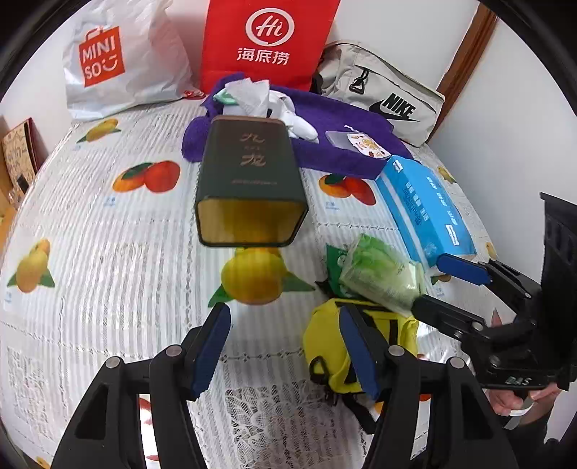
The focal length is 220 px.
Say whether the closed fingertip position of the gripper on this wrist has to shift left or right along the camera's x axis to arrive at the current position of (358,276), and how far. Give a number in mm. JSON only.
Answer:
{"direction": "right", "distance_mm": 56}

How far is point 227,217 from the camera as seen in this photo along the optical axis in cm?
15.1

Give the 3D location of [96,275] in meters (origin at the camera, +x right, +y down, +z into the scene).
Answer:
(-0.161, 0.021, 0.138)

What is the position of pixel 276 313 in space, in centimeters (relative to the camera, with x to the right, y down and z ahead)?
(-0.6, 4.8, 16.7)

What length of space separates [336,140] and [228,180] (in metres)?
0.241

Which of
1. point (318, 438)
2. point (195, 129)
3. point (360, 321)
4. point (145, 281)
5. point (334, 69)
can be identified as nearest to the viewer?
point (360, 321)

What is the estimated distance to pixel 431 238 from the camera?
20.1cm

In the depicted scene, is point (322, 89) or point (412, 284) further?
point (322, 89)

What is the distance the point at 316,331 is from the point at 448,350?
0.179 metres

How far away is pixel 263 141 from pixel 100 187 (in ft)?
0.631

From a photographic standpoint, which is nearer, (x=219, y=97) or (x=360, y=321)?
(x=360, y=321)

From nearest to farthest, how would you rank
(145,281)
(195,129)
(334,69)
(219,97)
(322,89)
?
(145,281) → (195,129) → (219,97) → (334,69) → (322,89)

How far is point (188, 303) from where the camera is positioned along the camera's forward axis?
6.00 inches

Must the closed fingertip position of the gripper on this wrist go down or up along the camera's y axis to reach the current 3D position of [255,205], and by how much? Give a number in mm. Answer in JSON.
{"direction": "up", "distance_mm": 65}

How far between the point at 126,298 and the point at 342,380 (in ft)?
0.552

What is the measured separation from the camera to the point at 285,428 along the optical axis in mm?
122

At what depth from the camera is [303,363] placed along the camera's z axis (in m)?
0.151

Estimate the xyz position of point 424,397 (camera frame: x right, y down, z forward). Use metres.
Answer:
(0.138, 0.145, 0.150)

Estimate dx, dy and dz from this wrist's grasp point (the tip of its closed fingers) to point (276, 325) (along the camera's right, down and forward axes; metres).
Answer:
(-0.006, 0.022, 0.032)

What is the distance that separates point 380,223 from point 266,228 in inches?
6.17

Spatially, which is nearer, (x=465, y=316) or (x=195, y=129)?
(x=465, y=316)

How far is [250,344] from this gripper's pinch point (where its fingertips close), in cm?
4.6

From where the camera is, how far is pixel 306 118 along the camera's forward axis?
1.128 ft

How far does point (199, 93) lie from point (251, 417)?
0.487m

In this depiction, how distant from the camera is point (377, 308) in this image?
0.549 ft

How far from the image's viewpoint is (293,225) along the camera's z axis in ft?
0.570

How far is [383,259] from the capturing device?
0.530 feet
